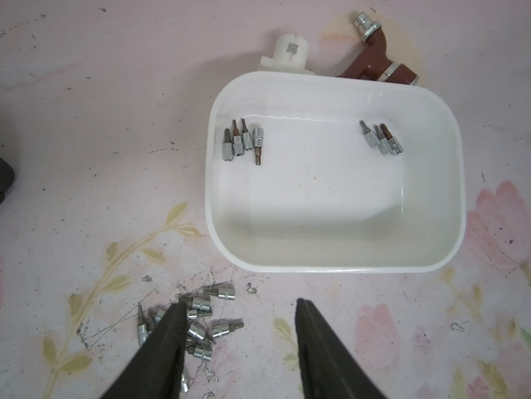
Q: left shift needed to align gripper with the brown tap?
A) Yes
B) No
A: B
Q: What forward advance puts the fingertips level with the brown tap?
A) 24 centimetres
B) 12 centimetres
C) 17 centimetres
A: A
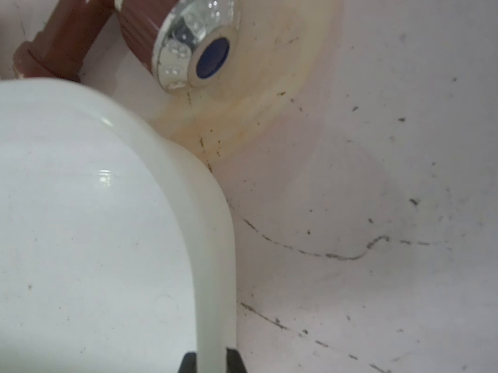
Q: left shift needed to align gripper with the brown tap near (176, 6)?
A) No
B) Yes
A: B
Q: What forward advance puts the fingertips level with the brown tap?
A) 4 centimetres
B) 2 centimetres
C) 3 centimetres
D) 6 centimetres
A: A
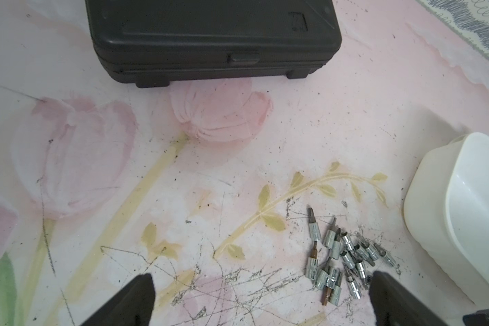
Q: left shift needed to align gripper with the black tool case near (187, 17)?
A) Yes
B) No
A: A
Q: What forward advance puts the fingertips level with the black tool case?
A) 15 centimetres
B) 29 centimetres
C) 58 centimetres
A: A
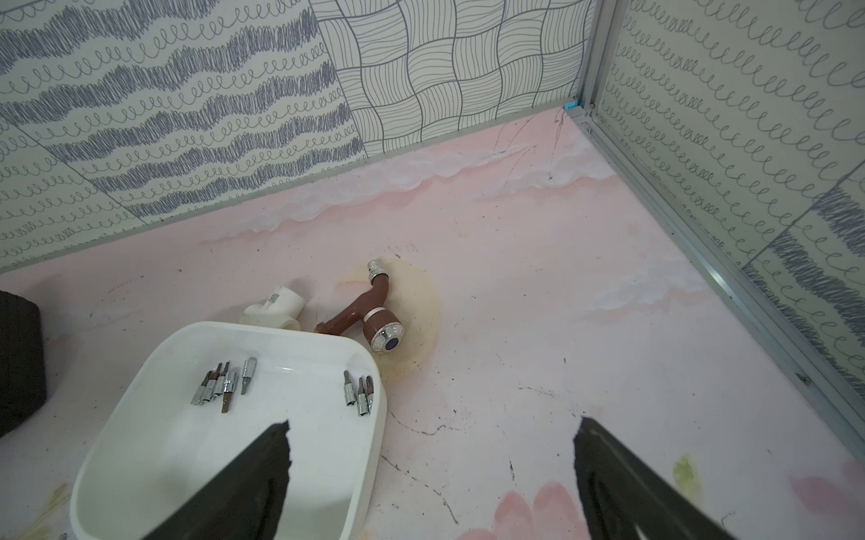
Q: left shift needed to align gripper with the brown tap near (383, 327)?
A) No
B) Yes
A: B
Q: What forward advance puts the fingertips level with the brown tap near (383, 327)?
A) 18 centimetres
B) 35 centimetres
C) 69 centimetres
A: A
